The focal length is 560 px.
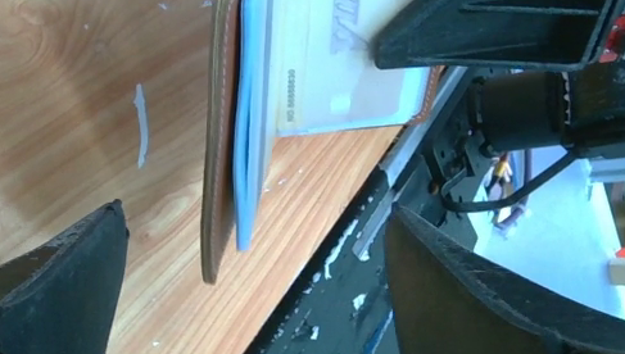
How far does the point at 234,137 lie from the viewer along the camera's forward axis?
0.15 metres

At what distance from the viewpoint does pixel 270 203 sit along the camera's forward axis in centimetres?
27.4

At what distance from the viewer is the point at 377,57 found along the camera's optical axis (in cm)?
21.0

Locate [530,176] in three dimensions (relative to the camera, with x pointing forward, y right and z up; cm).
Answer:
(55.4, 20.8, 0.1)

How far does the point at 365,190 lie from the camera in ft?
1.13

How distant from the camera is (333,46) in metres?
0.20

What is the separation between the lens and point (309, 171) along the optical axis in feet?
0.98

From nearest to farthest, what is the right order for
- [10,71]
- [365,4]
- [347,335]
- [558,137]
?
[10,71] < [365,4] < [347,335] < [558,137]

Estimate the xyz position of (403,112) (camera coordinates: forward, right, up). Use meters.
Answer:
(0.230, 0.037, 0.027)

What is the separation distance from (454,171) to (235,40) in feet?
1.03

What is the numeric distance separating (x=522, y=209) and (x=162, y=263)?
0.41 m

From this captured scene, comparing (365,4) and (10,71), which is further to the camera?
(365,4)

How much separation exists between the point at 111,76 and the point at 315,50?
8.0cm

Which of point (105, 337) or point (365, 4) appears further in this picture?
point (365, 4)

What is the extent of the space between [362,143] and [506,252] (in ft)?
0.75

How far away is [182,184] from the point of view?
9.10 inches

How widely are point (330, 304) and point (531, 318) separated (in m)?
0.23

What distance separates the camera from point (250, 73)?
0.471 feet

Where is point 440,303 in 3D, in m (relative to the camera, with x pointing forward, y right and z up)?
(0.108, 0.024, -0.024)

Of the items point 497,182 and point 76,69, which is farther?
point 497,182

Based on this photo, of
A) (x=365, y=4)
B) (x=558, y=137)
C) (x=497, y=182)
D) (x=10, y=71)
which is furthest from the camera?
(x=497, y=182)

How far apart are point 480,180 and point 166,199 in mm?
308

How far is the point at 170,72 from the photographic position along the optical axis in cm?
23.1
